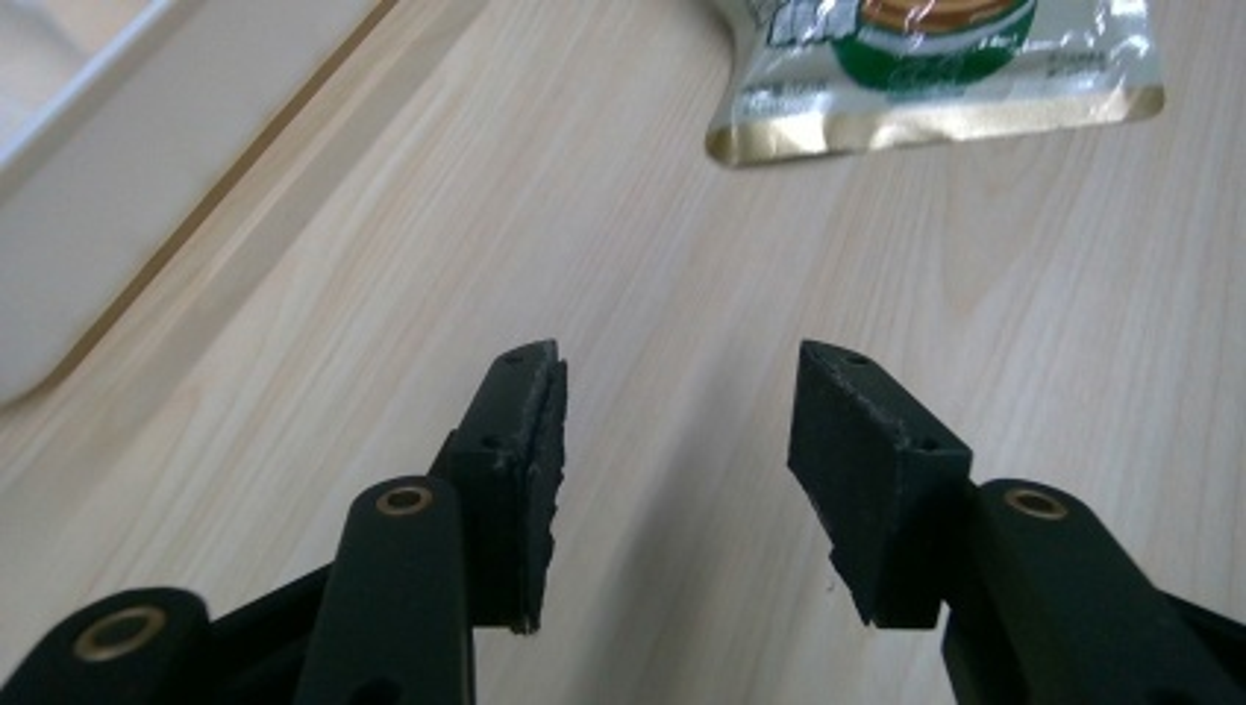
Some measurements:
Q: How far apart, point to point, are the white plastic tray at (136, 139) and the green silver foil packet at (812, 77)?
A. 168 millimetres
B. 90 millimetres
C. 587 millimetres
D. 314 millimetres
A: A.
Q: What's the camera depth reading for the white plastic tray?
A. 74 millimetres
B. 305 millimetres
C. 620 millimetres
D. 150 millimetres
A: D.
